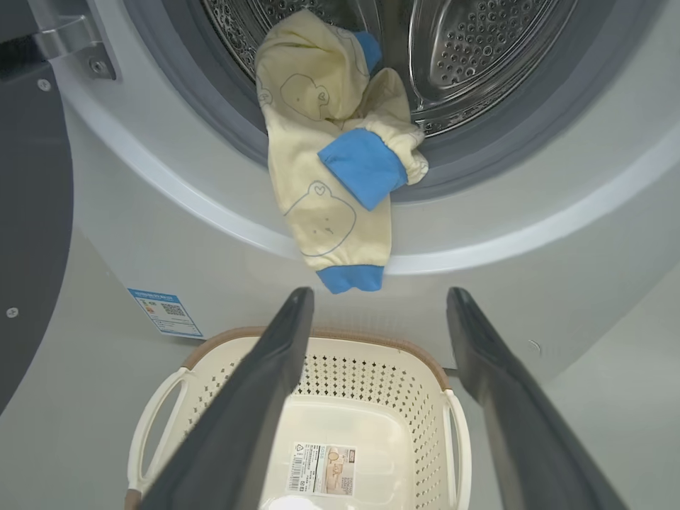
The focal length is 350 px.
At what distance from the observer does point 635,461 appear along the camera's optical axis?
38.9 cm

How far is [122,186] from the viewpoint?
30.8cm

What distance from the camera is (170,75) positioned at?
243 mm

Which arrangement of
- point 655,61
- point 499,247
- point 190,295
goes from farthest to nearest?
point 190,295 > point 499,247 > point 655,61

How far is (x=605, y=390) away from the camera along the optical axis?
448 mm

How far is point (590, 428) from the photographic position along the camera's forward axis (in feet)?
1.374

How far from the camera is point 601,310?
12.80 inches

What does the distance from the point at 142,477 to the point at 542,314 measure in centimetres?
39.4

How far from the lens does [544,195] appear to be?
259 millimetres

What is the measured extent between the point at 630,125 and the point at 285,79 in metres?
0.278

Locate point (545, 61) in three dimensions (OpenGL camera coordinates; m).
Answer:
(0.139, 0.133, -0.217)

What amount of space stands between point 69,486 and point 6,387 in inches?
11.02

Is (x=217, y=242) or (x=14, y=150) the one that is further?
(x=217, y=242)

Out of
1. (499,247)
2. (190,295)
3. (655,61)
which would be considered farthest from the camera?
(190,295)

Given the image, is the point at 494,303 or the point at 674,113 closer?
the point at 674,113

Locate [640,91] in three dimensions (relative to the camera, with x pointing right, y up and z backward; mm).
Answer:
(189, 104, -192)

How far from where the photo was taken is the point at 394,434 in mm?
425

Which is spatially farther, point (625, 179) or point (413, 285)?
point (413, 285)

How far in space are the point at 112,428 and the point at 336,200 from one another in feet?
1.401

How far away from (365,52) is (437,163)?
14.7 centimetres

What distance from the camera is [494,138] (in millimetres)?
239

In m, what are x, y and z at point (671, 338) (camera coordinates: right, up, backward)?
(0.531, -0.137, -0.493)

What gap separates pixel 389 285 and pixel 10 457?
50.8 cm
